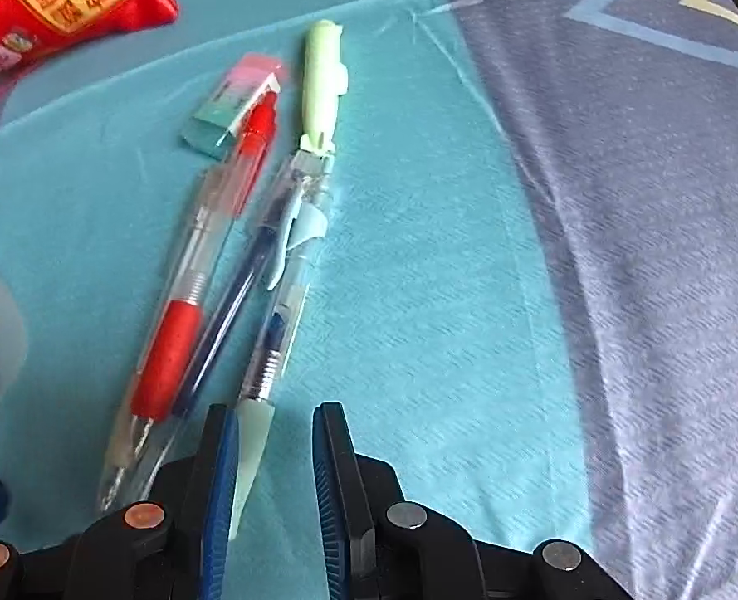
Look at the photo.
Prompt: Which of the red-grip pen at 167,358 and the green highlighter at 322,76 is at the front, depth-wise?
Response: the red-grip pen

Prompt: The grey cloth at 657,217 or the eraser at 229,109, which one's closer?
Response: the grey cloth

Prompt: Compare the depth of point 143,405 and point 542,14. Which is farther?
Response: point 542,14

Prompt: Tell me if the blue pen at 241,284 is nearer to the camera than 0.38 m.
Response: yes

